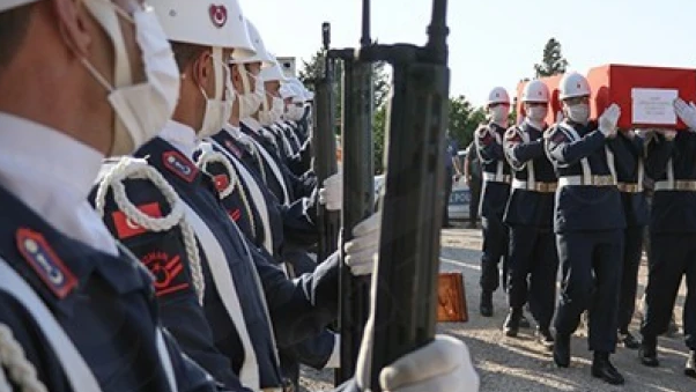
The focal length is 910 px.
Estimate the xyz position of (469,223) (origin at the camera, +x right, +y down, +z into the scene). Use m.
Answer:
(2.72, 0.62, 20.12)

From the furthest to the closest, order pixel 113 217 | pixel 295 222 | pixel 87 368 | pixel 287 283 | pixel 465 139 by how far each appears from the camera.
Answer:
1. pixel 465 139
2. pixel 295 222
3. pixel 287 283
4. pixel 113 217
5. pixel 87 368

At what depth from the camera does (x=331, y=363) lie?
4.47 metres

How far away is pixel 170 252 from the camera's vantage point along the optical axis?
2380 millimetres

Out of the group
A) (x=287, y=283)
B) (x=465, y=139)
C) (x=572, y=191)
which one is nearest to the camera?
(x=287, y=283)

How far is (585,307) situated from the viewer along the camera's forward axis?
7.21 meters

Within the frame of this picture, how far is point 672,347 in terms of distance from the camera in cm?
819

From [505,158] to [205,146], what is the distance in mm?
6237

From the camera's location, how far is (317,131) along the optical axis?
5.27 meters

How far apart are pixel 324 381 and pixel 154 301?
5797 millimetres

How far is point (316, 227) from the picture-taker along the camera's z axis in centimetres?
476

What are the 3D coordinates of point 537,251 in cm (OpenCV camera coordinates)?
(179, 53, 850)

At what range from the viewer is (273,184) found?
22.2 ft

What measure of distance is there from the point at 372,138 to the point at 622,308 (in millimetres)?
6286

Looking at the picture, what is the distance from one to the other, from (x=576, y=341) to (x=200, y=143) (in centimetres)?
564

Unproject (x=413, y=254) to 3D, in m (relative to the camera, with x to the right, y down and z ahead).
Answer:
(0.11, 0.10, 1.47)

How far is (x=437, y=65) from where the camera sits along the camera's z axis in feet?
4.89

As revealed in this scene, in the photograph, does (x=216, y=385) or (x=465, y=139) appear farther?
(x=465, y=139)

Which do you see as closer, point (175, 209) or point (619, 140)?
point (175, 209)

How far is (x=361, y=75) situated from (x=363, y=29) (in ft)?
1.06

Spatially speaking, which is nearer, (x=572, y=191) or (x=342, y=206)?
(x=342, y=206)

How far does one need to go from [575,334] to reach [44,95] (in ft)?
25.9

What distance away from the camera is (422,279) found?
4.85 feet
